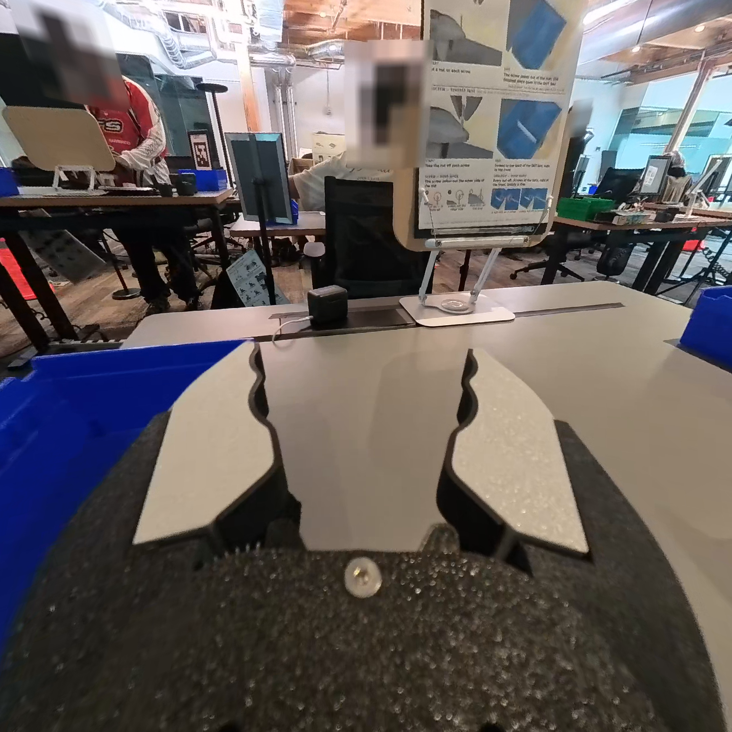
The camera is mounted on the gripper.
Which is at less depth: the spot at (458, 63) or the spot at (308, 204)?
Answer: spot at (458, 63)
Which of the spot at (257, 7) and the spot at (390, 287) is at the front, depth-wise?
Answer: spot at (390, 287)
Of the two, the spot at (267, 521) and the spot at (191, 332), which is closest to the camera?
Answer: spot at (267, 521)
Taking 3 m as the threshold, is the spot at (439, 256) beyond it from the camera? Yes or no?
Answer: yes
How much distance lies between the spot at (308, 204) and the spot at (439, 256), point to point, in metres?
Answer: 3.20
